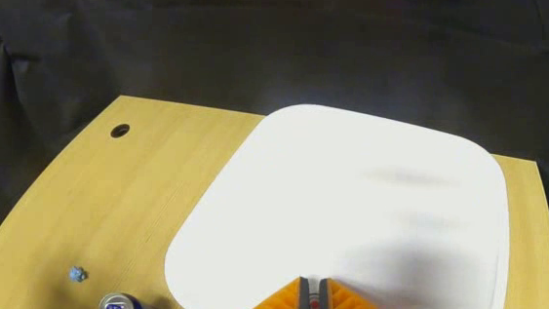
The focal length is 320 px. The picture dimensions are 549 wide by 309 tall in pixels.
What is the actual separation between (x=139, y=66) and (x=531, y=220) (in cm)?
85.8

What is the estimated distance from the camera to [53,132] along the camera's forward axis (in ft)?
2.49

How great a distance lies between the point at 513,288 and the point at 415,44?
422 millimetres

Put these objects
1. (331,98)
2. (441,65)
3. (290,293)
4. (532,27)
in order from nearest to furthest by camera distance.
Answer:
(290,293)
(532,27)
(441,65)
(331,98)

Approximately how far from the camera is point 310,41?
434 millimetres

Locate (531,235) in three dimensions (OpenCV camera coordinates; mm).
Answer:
(403, 152, 355)

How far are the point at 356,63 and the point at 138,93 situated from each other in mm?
572

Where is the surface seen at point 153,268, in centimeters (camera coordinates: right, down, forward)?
(-19.6, 20.3, 43.9)

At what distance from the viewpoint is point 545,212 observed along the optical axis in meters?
0.37

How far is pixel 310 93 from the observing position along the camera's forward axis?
53.4cm

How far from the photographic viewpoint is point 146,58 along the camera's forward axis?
0.61 m

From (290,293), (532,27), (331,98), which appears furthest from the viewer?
(331,98)

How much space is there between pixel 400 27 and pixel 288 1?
0.16 m

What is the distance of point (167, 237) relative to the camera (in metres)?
0.48

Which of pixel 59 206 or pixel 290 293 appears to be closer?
pixel 290 293

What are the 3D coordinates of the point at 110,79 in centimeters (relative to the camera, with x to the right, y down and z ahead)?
(-44.8, -22.4, 73.8)

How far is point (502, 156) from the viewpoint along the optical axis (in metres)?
0.47

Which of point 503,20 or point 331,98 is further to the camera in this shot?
point 331,98

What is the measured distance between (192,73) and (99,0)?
0.28 meters

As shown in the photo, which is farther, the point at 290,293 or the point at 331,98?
the point at 331,98

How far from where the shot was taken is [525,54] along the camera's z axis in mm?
292

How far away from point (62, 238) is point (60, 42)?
0.53 m

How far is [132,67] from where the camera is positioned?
2.168 feet
